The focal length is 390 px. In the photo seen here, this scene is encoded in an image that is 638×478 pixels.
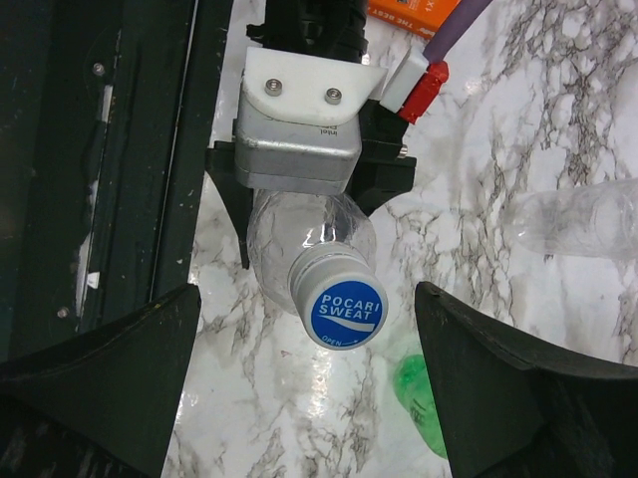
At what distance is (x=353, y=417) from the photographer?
41.5 cm

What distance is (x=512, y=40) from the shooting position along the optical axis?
16.38 inches

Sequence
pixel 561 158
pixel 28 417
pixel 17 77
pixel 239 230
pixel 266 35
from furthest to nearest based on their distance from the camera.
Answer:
pixel 561 158
pixel 17 77
pixel 239 230
pixel 266 35
pixel 28 417

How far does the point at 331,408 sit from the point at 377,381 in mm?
56

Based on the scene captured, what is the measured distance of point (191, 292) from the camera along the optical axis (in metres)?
0.145

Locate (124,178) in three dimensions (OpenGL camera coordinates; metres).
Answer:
(-0.196, 0.062, -0.386)

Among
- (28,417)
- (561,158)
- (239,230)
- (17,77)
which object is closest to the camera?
(28,417)

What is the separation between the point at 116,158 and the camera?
15.11 inches

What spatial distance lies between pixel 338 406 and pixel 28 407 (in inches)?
15.18

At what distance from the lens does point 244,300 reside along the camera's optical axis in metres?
0.400

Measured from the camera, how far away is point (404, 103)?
0.127m

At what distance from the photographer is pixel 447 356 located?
0.365 ft

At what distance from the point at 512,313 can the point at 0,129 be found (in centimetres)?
55.3

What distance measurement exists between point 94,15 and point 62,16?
29 mm

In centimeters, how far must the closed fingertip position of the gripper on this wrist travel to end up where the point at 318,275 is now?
2.3

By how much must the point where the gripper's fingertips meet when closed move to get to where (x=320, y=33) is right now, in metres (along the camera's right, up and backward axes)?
(0.005, 0.125, -0.049)

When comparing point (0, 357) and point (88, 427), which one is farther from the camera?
point (0, 357)

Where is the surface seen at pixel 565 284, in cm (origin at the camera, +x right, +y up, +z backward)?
(27.2, -4.8, -43.2)

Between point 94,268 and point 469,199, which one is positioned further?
point 469,199

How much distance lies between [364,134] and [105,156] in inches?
13.36

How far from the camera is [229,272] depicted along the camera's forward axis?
0.398 m

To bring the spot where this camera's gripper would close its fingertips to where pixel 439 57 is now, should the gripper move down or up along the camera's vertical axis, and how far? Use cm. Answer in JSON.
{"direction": "up", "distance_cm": 7.7}

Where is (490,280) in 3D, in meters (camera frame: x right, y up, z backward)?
(0.184, -0.043, -0.424)

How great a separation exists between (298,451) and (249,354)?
0.118 meters

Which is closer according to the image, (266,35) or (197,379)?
(266,35)

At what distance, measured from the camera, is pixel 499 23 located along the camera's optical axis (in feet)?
1.359

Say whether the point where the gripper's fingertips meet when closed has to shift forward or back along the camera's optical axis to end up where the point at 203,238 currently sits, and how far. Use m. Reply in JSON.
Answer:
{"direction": "forward", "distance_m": 0.244}
